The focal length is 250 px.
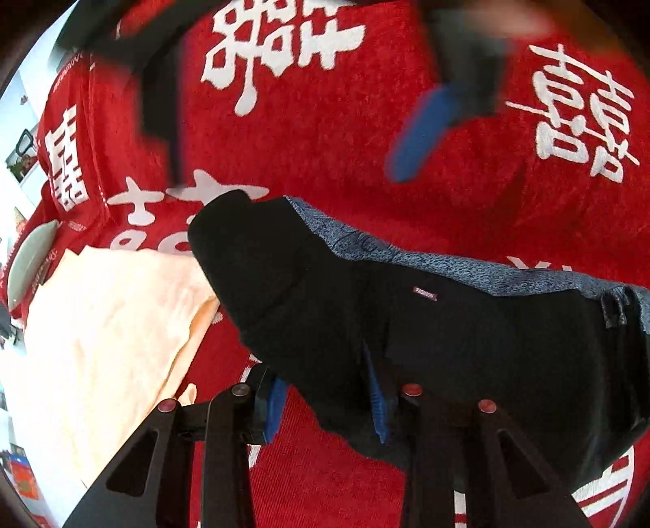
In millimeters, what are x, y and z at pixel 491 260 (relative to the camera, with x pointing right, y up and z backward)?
(186, 16, -244)

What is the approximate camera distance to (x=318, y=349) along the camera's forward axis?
95mm

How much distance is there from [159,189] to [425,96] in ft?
1.339

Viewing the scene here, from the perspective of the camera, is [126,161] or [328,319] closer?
[328,319]

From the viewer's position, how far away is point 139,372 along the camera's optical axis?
0.597ft

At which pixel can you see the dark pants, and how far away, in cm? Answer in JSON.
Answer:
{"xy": [406, 325], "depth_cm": 17.0}

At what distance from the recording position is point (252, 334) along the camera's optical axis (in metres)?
0.083

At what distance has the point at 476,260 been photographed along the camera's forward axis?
0.201 metres

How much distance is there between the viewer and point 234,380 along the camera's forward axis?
0.592ft

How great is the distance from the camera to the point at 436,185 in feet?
0.752

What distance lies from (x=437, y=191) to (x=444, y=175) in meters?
0.020

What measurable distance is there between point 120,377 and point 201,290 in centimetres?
13.5

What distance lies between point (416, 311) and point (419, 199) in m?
0.132

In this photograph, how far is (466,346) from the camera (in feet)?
0.523

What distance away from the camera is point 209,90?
0.209 meters

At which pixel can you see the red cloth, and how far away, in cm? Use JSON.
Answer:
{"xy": [325, 142], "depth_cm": 23.5}

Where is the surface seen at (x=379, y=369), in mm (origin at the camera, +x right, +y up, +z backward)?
(19, -35, -88)

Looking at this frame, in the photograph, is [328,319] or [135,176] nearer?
[328,319]
